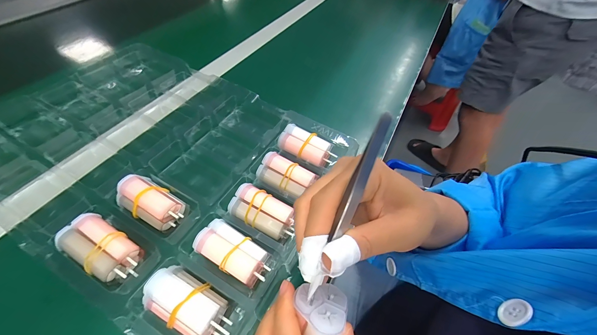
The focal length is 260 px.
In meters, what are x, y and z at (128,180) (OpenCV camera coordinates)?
(-0.169, 0.013, 0.256)

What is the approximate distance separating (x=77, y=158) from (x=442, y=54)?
1404 mm

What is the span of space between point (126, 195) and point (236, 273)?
0.135 metres

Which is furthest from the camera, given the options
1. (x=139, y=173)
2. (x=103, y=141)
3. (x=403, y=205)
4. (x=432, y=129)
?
(x=432, y=129)

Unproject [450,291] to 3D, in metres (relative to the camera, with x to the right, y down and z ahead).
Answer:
(0.127, 0.103, 0.213)

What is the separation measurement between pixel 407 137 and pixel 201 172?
1.480 metres

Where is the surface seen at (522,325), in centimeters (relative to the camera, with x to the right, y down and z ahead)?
(13.6, 9.6, 15.5)

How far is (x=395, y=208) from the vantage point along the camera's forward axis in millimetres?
169

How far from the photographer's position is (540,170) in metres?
0.251

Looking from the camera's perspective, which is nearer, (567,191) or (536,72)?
(567,191)

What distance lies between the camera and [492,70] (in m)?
0.801

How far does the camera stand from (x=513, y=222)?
0.770 feet

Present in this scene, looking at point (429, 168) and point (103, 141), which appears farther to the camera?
point (429, 168)

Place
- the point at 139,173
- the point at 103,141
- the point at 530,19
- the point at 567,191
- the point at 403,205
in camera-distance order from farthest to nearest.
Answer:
the point at 530,19, the point at 103,141, the point at 139,173, the point at 567,191, the point at 403,205

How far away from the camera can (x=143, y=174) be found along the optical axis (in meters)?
0.275

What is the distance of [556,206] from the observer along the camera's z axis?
20.8 centimetres

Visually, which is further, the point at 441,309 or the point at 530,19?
the point at 530,19

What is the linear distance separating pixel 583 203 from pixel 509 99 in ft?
2.759

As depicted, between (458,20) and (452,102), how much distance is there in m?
0.395

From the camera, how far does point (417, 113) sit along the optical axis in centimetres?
146.1

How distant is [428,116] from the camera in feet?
4.796

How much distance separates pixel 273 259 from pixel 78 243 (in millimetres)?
166

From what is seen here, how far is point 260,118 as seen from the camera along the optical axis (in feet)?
1.212
